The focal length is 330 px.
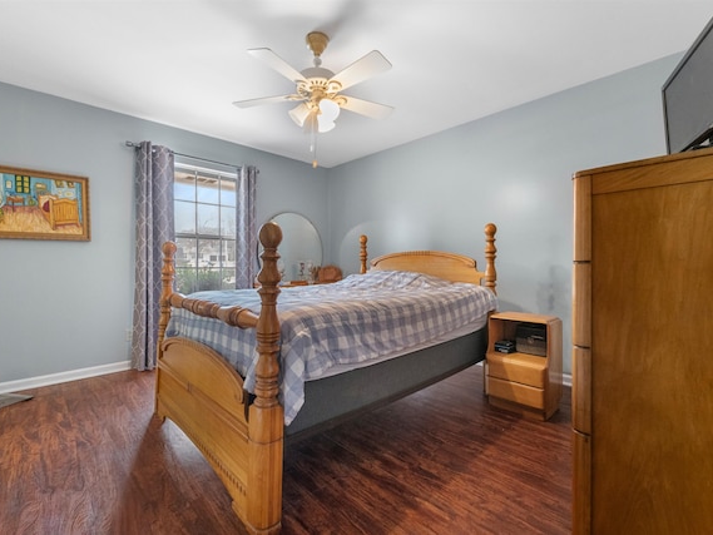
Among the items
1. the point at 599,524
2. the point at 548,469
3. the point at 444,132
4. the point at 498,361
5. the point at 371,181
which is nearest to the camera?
the point at 599,524

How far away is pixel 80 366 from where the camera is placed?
3.05m

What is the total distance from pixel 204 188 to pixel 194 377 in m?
2.86

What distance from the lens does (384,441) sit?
2079mm

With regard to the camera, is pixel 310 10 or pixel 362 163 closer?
pixel 310 10

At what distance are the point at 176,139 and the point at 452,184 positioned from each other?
320 cm

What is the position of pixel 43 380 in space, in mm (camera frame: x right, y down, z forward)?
(-2810, 1008, 2829)

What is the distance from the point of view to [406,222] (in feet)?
14.1

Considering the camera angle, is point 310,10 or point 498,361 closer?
point 310,10

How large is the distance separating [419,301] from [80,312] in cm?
318

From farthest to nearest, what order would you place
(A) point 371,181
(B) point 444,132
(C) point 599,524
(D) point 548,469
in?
(A) point 371,181 → (B) point 444,132 → (D) point 548,469 → (C) point 599,524

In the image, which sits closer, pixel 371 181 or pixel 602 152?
pixel 602 152

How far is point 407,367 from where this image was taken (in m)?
2.11

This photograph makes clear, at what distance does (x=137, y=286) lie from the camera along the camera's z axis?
3328 mm

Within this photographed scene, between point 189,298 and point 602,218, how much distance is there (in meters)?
2.06

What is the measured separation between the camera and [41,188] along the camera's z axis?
2.83 m

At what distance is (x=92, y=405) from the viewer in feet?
8.04

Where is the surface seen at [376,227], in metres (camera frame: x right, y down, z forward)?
(0.26, -0.56, 4.64)

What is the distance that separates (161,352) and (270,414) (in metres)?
1.33

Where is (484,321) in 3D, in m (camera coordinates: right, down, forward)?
(1.09, 0.46, 2.89)

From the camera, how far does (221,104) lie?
10.3ft

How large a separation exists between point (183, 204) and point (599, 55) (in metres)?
4.13

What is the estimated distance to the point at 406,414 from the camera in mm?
2481
